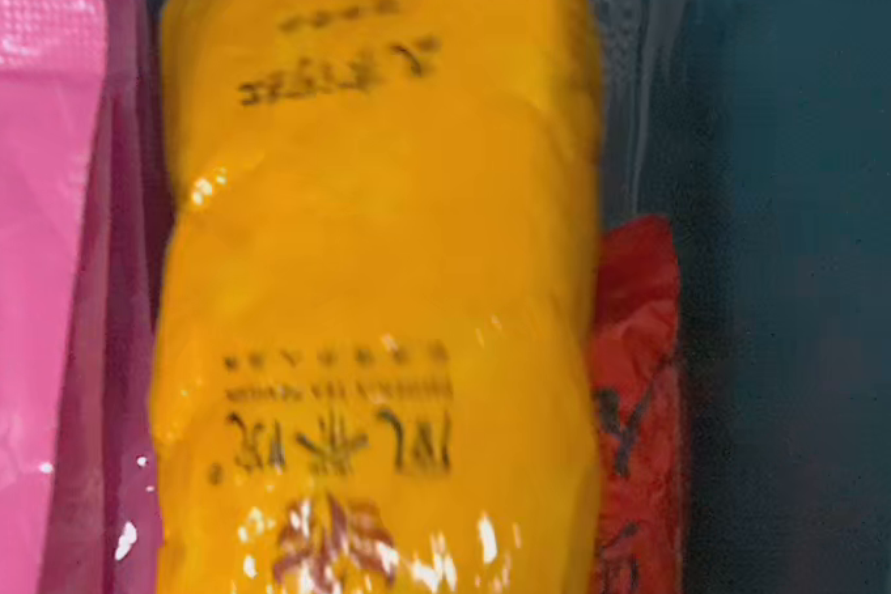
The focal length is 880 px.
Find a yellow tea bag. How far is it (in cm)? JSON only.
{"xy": [373, 432], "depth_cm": 10.1}
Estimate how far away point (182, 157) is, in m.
0.12
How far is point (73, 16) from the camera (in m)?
0.11
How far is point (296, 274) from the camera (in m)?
0.11
